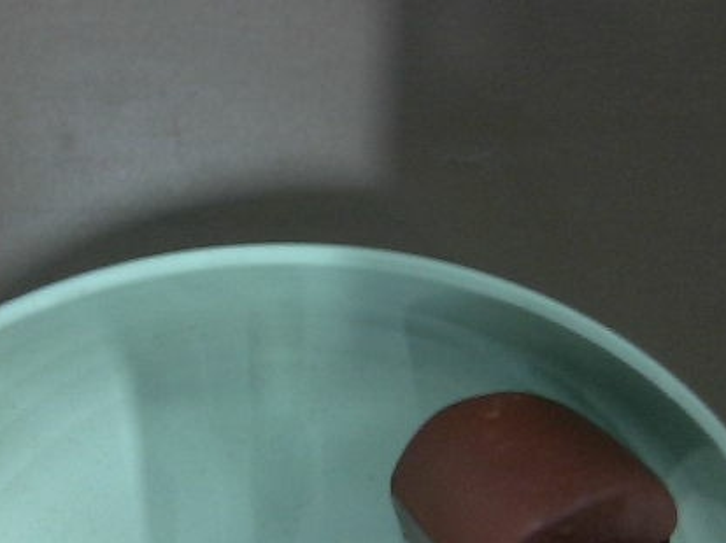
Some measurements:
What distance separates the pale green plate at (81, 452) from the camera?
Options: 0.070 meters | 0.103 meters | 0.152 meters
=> 0.152 meters
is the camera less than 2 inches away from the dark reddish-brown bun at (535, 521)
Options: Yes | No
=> No
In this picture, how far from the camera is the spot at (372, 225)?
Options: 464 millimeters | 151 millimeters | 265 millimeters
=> 151 millimeters
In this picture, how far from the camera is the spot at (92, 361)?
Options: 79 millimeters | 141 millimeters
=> 141 millimeters
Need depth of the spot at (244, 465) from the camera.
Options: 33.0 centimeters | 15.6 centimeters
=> 15.6 centimeters
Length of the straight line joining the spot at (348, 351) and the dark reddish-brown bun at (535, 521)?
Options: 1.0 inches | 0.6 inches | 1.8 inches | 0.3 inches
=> 1.8 inches
